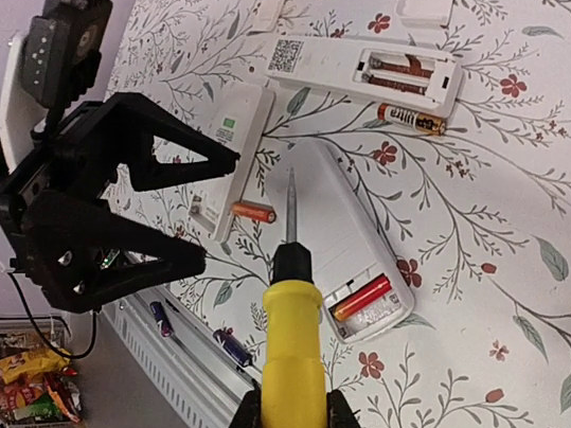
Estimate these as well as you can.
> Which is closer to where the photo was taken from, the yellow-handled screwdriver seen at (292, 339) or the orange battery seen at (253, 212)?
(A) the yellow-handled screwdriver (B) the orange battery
A
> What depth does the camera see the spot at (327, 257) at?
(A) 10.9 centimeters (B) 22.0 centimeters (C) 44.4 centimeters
B
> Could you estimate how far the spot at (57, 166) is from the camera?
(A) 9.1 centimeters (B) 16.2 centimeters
B
